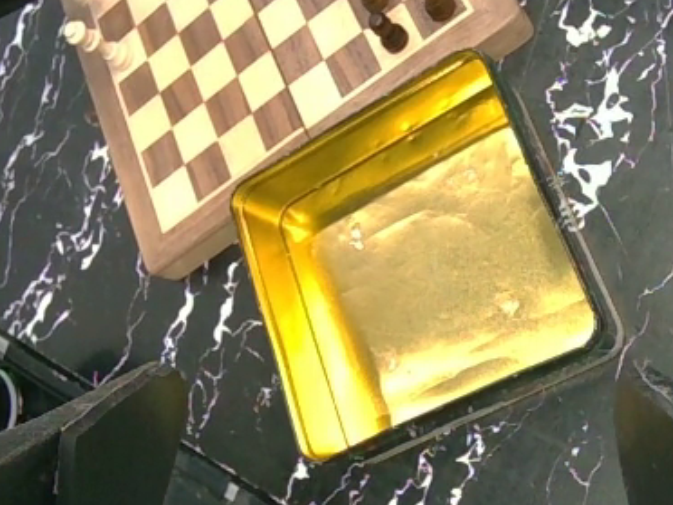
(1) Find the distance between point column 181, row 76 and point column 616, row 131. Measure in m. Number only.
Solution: 0.293
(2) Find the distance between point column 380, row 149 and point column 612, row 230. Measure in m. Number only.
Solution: 0.146
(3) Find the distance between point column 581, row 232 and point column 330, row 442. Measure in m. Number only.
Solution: 0.178
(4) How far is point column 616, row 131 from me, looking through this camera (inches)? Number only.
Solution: 16.0
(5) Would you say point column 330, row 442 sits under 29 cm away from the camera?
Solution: No
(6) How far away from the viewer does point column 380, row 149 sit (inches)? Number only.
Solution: 18.5
